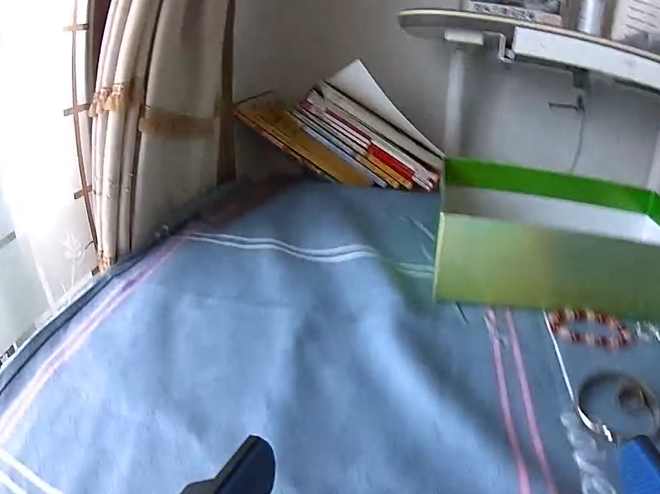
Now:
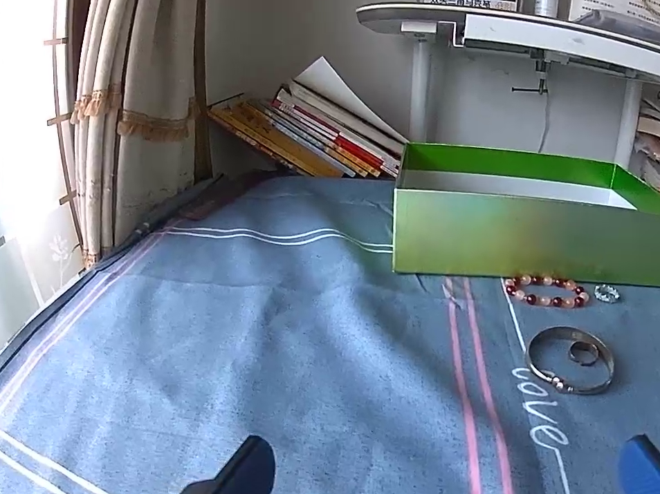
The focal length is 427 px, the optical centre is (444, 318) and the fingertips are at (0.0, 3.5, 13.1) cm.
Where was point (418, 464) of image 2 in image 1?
out of view
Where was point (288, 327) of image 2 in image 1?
[325, 360]
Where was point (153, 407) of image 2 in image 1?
[180, 446]
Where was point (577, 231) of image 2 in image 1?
[620, 266]
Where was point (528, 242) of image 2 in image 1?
[571, 274]
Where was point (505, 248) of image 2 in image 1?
[547, 279]
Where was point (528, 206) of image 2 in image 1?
[572, 239]
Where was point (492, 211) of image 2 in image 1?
[537, 240]
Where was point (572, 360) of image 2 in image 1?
[619, 407]
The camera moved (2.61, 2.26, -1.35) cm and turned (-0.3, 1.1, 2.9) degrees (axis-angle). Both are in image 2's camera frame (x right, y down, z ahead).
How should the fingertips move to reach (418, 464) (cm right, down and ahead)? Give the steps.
In image 1: out of view, so can't triangulate
Depth ~ 19.2 cm
Right of the camera ~ -1.2 cm
Down from the camera ~ 6.9 cm
From the fingertips = (right, down, depth) - fingertips = (-1.2, 6.9, 19.2) - (0.0, 3.5, 13.1) = (-1.2, 3.4, 6.1) cm
Between the fingers? no
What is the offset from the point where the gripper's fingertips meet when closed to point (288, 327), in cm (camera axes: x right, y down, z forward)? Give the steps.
In image 1: (325, 360)
Lens distortion: small
Without the rotation = (325, 360) rotated by (0.3, -1.1, -2.9) degrees = (318, 364)
Shift in y = 364 - 327 = 37 px
Pixels from centre = 364 - 318 = 46 px
Depth = (focal length * move down - pixels from centre * move ahead) / shift = (427 * 2.26 - 46 * (-1.35)) / 37 = (965.02 - (-62.1)) / 37 = 1027.12 / 37 = 27.8 cm
Right of the camera ~ -10.7 cm
Down from the camera ~ 0.7 cm
From the fingertips = (right, down, depth) - fingertips = (-10.7, 0.7, 27.8) - (0.0, 3.5, 13.1) = (-10.7, -2.8, 14.7) cm
Between the fingers? no
